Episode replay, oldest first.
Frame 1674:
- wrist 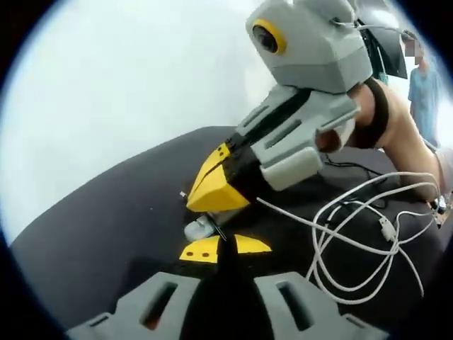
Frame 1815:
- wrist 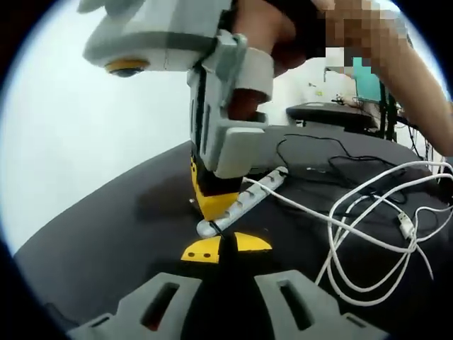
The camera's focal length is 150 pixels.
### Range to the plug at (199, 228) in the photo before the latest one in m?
0.121 m.

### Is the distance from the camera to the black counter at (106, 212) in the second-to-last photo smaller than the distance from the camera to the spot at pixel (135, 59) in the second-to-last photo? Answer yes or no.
Yes.

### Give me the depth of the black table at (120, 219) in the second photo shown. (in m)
0.147 m.

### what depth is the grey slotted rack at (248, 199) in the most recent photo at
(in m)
0.148 m.

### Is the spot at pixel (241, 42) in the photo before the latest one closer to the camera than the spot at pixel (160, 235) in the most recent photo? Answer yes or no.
No.

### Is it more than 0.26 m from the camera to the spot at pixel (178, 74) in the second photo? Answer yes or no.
Yes.

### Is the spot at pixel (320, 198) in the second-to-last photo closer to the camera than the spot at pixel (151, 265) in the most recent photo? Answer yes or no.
No.

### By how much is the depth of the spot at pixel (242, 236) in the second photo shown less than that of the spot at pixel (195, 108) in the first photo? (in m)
0.377 m.

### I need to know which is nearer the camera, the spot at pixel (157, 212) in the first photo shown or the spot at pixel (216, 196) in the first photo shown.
The spot at pixel (216, 196) in the first photo shown.

